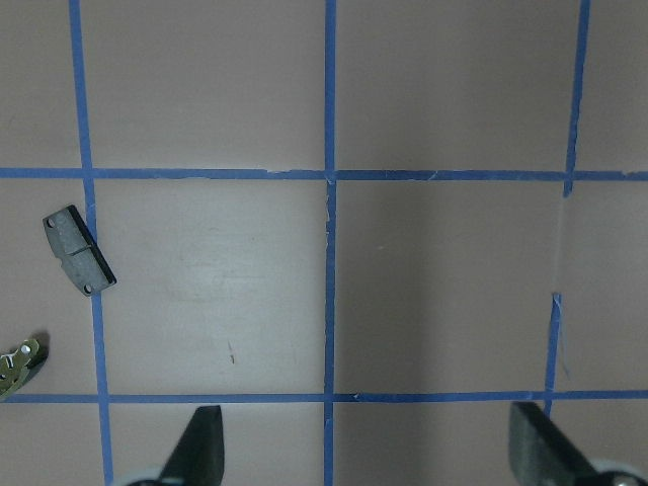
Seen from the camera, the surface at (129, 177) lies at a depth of 466 millimeters.
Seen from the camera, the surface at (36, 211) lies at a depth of 469 millimeters.
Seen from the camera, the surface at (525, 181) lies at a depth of 477 millimeters.
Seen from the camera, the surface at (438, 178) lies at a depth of 474 millimeters.
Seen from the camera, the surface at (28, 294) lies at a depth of 482 millimeters.
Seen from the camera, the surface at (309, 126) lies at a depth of 463 millimeters.
